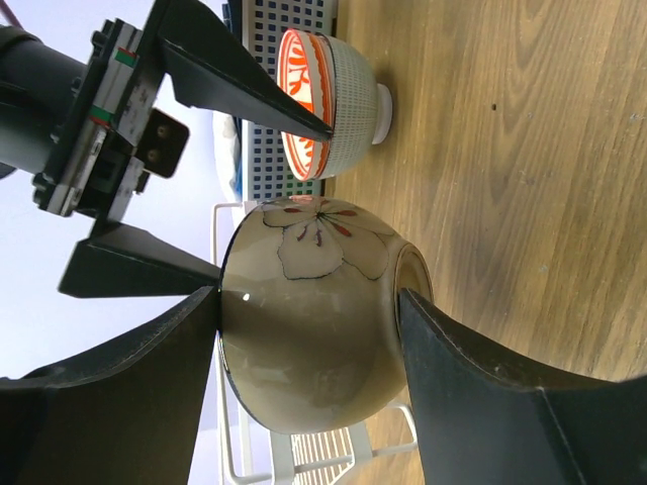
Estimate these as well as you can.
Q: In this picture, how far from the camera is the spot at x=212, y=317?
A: 0.138m
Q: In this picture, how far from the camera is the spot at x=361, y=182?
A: 0.388m
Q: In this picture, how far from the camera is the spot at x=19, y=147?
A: 0.163m
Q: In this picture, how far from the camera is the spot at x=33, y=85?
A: 0.158m
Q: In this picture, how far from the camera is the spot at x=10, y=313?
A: 0.661m
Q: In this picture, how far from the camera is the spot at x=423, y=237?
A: 0.278m
